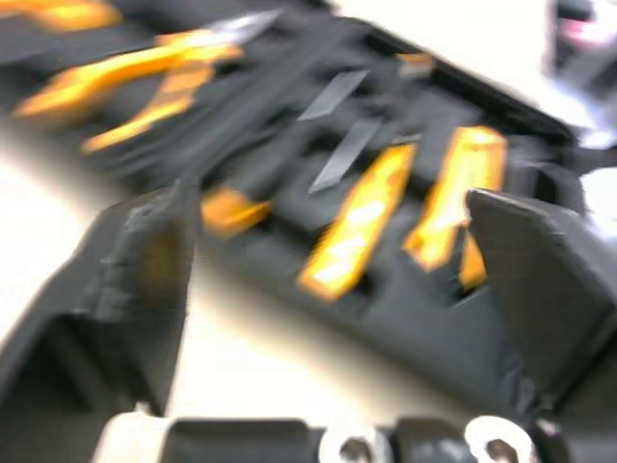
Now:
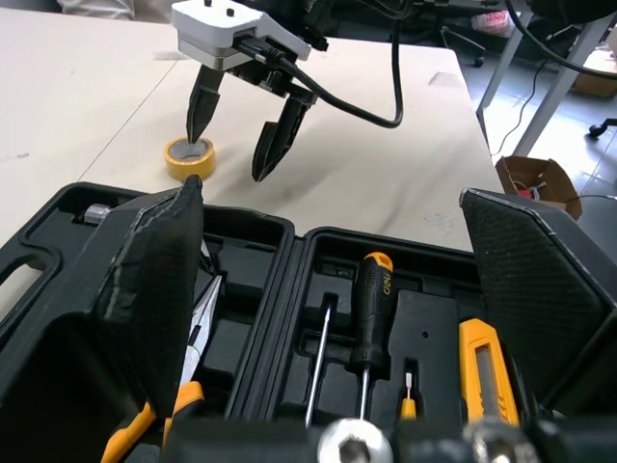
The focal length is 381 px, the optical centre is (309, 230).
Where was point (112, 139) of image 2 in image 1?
out of view
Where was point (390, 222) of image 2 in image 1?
hidden
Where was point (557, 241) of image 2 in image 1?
on the gripper
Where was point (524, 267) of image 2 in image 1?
on the gripper
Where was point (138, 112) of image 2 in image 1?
out of view
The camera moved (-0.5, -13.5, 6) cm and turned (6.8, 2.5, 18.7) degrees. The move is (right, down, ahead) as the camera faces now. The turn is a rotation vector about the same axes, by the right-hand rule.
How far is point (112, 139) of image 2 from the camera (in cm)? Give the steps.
In image 1: out of view, so can't triangulate
Depth ≈ 41.2 cm
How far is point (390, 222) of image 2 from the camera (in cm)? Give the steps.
In image 1: hidden, so can't triangulate
Depth ≈ 34.1 cm
